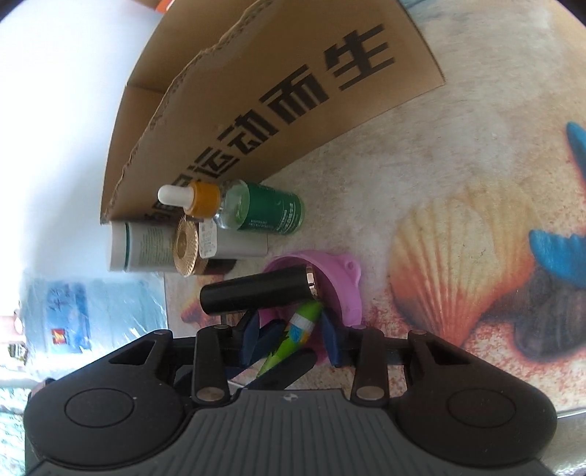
From the camera's viewpoint, the closer of the surface at <347, 288> and the surface at <483, 248> is the surface at <483, 248>.
The surface at <278, 80> lies at roughly 10.0 cm from the camera.
A string stretched from the surface at <347, 288> to the surface at <64, 198> would measure 88.9 cm.
Relative to the camera, the surface at <146, 200> is deeper than the surface at <195, 188> by 6.2 cm.
From the look of it, the surface at <279, 89> is 10.6 cm from the camera.
The z-distance from the camera to the surface at <64, 198> is 61.5 cm.
